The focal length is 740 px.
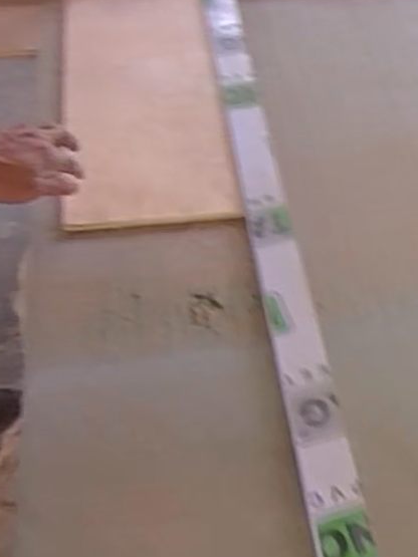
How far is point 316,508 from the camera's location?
63.7 centimetres

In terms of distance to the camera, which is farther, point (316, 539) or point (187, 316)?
point (187, 316)

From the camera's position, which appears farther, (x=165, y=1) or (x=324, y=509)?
(x=165, y=1)

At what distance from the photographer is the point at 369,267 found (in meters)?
0.82

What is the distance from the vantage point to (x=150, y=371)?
0.74 m

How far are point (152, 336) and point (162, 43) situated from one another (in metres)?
0.48

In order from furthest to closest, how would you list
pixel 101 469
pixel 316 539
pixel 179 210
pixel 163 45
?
pixel 163 45, pixel 179 210, pixel 101 469, pixel 316 539

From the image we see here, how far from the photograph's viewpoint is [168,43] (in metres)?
1.05

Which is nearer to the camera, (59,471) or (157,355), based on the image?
(59,471)

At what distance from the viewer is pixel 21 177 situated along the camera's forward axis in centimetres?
72.7

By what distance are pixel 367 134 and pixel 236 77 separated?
0.21 m

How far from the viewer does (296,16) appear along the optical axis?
1.11 meters

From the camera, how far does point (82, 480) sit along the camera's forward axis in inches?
26.68

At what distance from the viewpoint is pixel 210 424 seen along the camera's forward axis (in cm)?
70.9

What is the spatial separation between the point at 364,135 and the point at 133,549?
0.56 metres

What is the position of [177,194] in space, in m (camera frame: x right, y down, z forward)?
(-0.036, -0.098, 0.861)

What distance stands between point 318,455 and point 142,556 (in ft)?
0.57

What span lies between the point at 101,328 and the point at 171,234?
0.473 feet

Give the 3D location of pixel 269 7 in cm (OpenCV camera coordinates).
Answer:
(9.5, -42.5, 113.7)

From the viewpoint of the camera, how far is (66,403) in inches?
28.26

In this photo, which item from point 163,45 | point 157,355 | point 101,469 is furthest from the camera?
point 163,45

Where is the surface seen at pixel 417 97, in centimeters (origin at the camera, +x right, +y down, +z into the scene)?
(28.7, -25.0, 99.4)

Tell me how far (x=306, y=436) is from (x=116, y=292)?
0.26 metres
